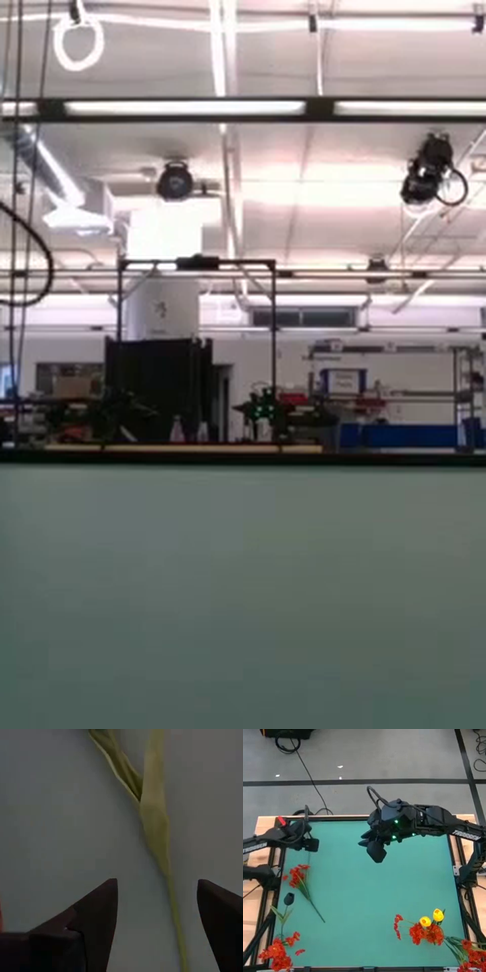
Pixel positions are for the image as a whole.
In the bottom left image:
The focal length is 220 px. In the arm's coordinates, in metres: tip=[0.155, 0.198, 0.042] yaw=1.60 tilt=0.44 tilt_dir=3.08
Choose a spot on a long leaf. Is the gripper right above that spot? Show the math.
Long leaf: pixel (154, 823)
Where the gripper would land: (150, 884)
Offset right in the image ≈ 0.003 m
Offset up in the image ≈ 0.044 m
Image right, in the arm's axes = (cos(yaw), sin(yaw)) = (cos(1.60), sin(1.60)) = (-0.029, 1.000)
Image up, in the arm's axes = (-sin(yaw), cos(yaw)) = (-1.000, -0.029)
Move = offset right * image right + offset up * image up = 0.003 * (-0.029, 1.000) + 0.044 * (-1.000, -0.029) = (-0.044, 0.002) m
Goal = tip + move = (0.155, 0.198) + (-0.044, 0.002) = (0.111, 0.200) m
Length of the move = sqrt((-0.044)^2 + 0.002^2) = 0.044 m
Lined up (within 0.02 m)? 0.044 >= 0.02, so no
